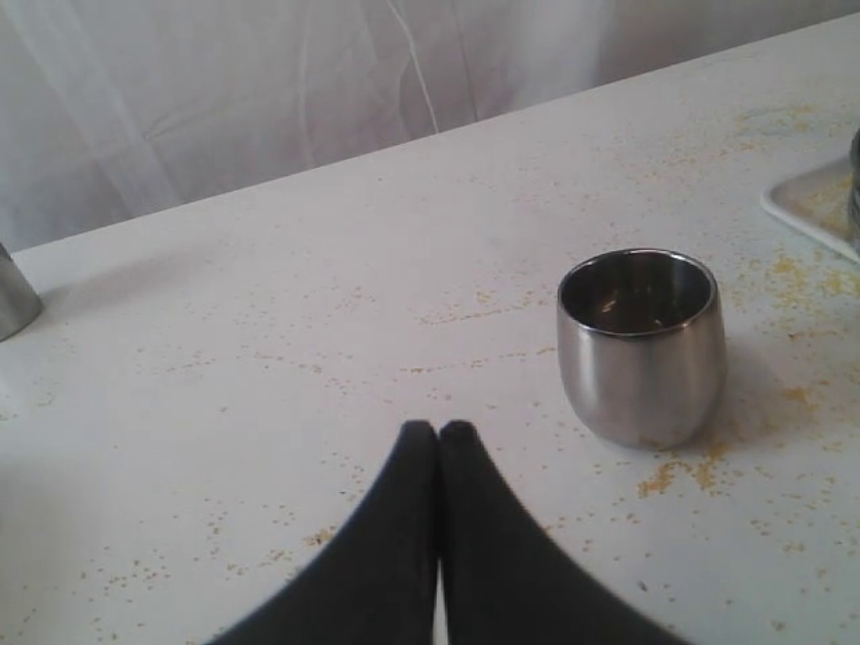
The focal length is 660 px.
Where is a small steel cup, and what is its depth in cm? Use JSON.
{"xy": [640, 316], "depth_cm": 32.5}
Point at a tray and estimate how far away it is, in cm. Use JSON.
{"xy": [810, 200], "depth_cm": 44.6}
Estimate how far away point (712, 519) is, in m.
0.28
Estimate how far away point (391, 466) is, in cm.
9.7
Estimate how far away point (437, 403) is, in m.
0.37
